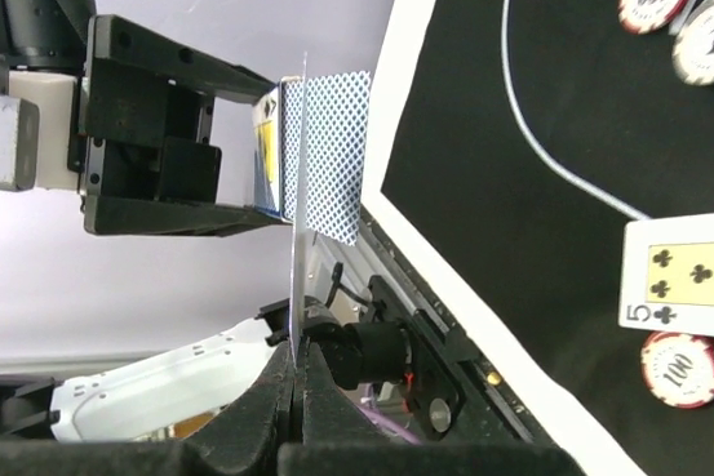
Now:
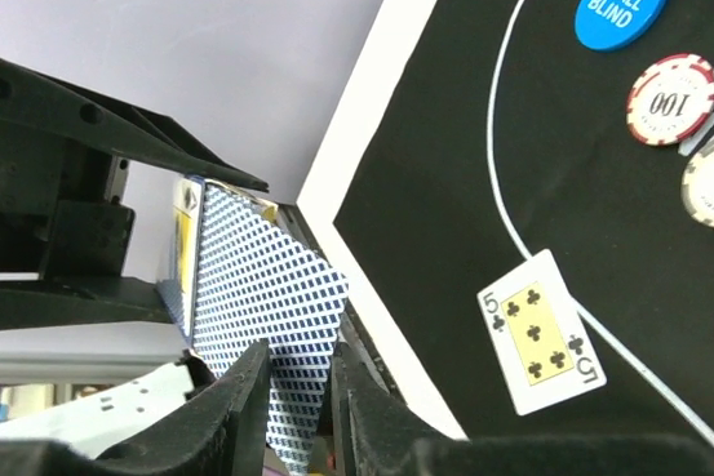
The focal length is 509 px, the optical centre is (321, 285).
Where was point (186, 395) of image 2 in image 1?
[267, 340]
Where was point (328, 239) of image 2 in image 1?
[379, 208]
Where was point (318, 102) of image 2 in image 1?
hidden
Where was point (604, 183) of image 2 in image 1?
[610, 80]
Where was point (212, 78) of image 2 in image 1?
hidden
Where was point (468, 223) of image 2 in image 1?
[498, 152]
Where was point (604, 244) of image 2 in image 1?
[618, 132]
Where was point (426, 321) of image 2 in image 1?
[474, 251]
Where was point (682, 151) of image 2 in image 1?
[672, 31]
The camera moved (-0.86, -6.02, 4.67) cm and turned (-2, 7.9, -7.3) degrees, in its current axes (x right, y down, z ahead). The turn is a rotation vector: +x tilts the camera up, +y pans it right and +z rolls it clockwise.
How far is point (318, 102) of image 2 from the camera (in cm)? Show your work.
In image 1: hidden, so can't triangulate
Depth by eye ≈ 59.9 cm
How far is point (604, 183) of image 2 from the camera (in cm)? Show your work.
In image 1: (610, 80)
Lens distortion: small
With the camera's turn undone = (610, 80) rotated by (2, -7.9, 7.3) degrees = (549, 106)
Shift in y = 106 - 183 = -77 px
Pixels from centre = 106 - 285 = -179 px
Depth = (focal length · move down - pixels from centre · move ahead) / shift = (509 · (-6.02) - (-179) · 4.67) / (-77) = (-3064.18 - (-835.93)) / (-77) = -2228.25 / (-77) = 28.9 cm
